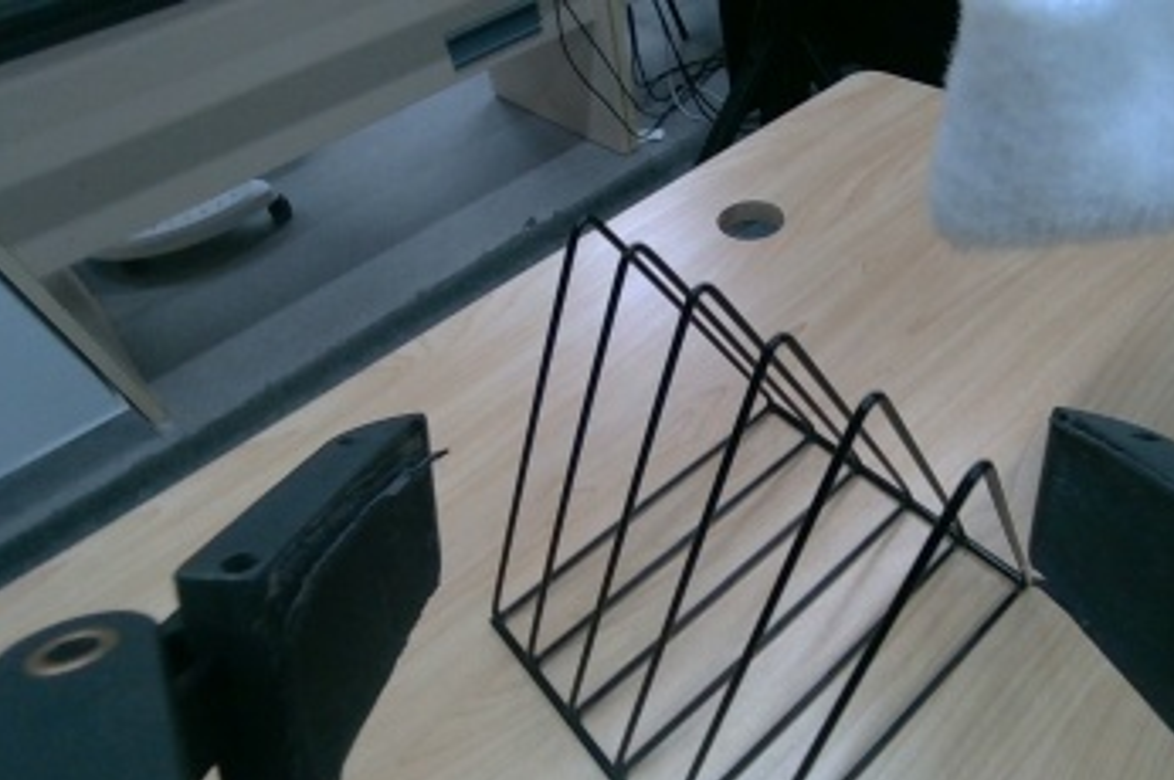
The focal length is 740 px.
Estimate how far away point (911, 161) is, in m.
0.57
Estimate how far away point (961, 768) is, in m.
0.29
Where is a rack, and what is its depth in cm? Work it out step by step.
Pixel: (741, 530)
Opposite edges: (525, 452), (922, 706)
Size in pixels = √((922 − 525)² + (706 − 452)²) = 471 px
Real size ≈ 23.8 cm
Depth = focal length × real size ÷ size in pixels = 740 × 23.8 ÷ 471 = 37.4 cm
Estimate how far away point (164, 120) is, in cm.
112.1
